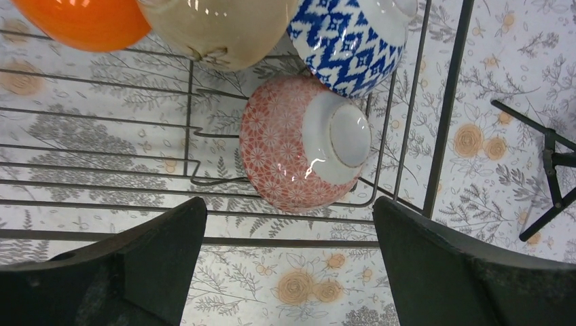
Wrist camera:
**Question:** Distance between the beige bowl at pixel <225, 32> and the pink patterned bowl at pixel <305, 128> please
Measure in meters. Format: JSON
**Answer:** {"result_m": 0.077}

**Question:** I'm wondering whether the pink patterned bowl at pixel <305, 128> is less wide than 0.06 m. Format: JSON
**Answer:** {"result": false}

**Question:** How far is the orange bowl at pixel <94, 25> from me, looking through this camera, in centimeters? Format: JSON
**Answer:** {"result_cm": 20.8}

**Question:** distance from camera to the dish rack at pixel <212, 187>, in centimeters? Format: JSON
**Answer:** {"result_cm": 30.0}

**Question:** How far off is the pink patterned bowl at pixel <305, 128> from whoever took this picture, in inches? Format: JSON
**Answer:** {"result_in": 7.8}

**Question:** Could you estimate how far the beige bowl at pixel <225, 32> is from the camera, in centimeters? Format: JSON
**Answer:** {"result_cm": 17.6}

